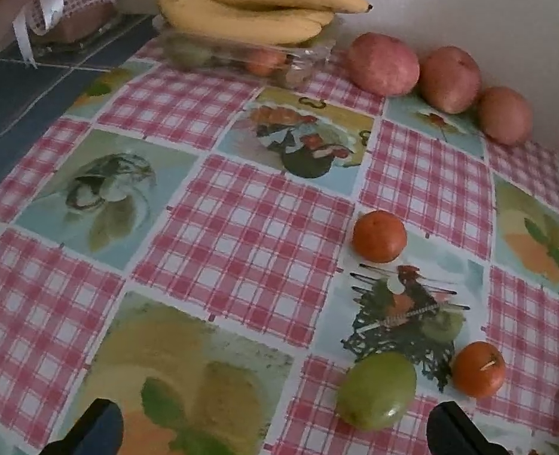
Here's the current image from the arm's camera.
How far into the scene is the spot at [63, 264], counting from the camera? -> 22.1 centimetres.
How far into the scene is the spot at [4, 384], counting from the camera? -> 16.8 centimetres.
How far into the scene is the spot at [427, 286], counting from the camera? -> 24.6 centimetres.
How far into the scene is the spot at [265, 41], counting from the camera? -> 31.9 centimetres.
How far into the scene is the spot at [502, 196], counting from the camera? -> 31.3 centimetres.
